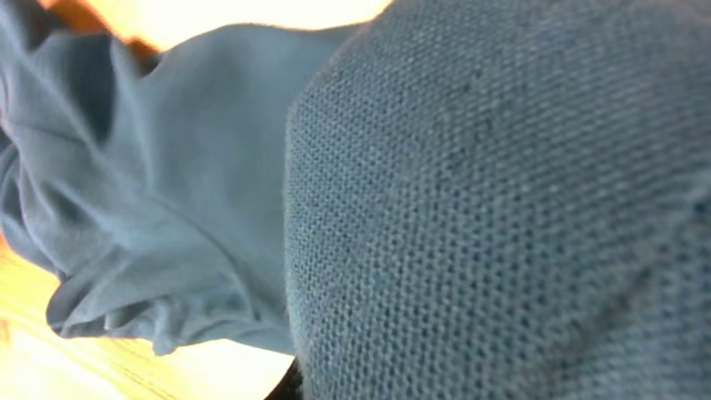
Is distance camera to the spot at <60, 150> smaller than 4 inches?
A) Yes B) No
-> B) No
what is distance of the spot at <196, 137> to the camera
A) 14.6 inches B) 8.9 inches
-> B) 8.9 inches
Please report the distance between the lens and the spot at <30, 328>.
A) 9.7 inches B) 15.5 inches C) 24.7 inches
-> B) 15.5 inches
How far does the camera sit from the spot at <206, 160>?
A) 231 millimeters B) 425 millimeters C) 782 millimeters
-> A) 231 millimeters
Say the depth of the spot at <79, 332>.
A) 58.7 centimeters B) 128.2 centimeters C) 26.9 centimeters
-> C) 26.9 centimeters
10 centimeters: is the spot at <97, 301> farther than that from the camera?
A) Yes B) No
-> A) Yes
